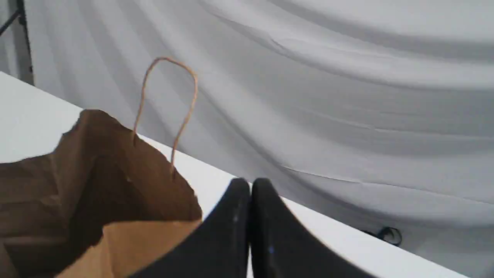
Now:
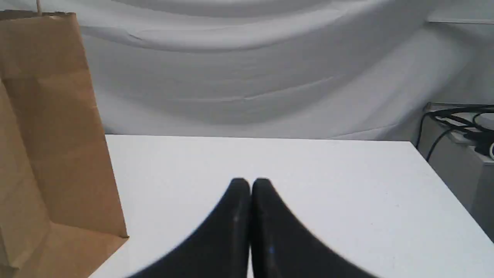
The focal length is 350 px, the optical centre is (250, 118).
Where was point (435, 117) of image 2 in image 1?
out of view
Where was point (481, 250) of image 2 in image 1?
out of view
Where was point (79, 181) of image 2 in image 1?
out of view
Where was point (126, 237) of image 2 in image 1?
out of view
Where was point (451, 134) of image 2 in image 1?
out of view
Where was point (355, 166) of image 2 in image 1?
out of view
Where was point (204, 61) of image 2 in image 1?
[324, 133]
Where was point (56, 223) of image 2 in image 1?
out of view
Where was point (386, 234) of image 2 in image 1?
out of view
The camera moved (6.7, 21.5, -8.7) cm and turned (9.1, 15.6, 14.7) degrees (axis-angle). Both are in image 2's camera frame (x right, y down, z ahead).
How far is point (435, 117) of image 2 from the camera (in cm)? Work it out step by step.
Match in image 1: out of view, so can't triangulate
Estimated depth ~ 101.1 cm
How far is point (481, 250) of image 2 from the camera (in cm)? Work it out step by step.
Match in image 1: out of view, so can't triangulate
Estimated depth ~ 37.2 cm
